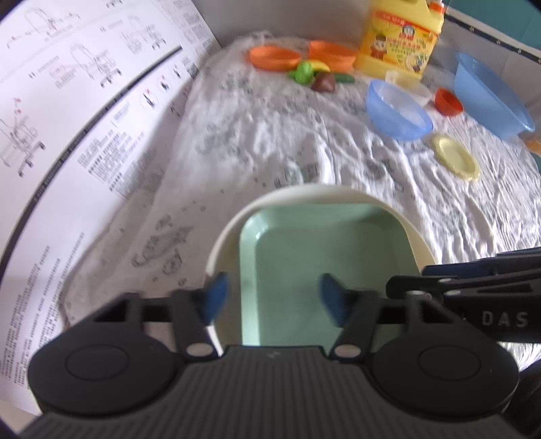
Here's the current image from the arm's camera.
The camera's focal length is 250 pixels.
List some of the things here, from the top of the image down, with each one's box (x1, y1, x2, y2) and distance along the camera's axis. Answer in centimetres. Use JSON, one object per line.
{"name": "yellow plastic jug", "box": [355, 0, 444, 79], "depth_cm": 33.4}
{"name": "orange bowl", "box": [309, 40, 356, 73], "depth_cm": 37.2}
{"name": "orange bowl", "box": [249, 45, 302, 71], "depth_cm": 39.7}
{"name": "green toy vegetable", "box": [288, 61, 314, 85], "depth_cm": 34.2}
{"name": "clear plastic bowl", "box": [385, 70, 432, 107], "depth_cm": 37.0}
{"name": "brown toy food", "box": [311, 72, 336, 93], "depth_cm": 33.9}
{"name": "green toy vegetable", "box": [333, 73, 355, 83], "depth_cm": 37.3}
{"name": "translucent blue bowl", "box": [366, 80, 433, 141], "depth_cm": 25.6}
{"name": "orange bowl", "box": [434, 88, 464, 117], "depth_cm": 35.1}
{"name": "yellow lid", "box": [430, 135, 480, 181], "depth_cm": 31.5}
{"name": "green square tray", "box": [239, 204, 419, 350], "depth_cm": 19.0}

